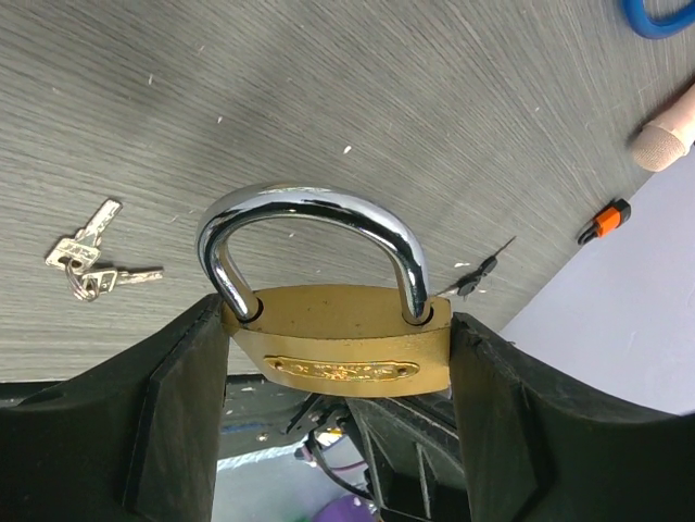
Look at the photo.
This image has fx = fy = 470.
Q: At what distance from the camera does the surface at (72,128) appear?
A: I'd say 7.0 inches.
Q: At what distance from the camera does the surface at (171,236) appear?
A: I'd say 9.4 inches.
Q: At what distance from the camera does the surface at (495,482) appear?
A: I'd say 3.8 inches.
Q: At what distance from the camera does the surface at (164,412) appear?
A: I'd say 3.3 inches.
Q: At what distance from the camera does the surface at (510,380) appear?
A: I'd say 3.5 inches.
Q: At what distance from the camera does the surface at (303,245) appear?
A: I'd say 11.9 inches.
